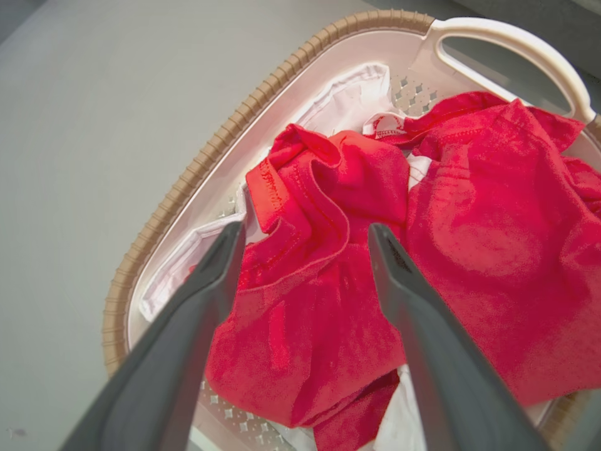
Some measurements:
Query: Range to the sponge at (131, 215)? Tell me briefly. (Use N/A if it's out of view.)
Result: N/A
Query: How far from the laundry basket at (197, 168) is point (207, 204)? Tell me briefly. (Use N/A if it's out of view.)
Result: 2.6 cm
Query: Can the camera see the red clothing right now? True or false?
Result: True
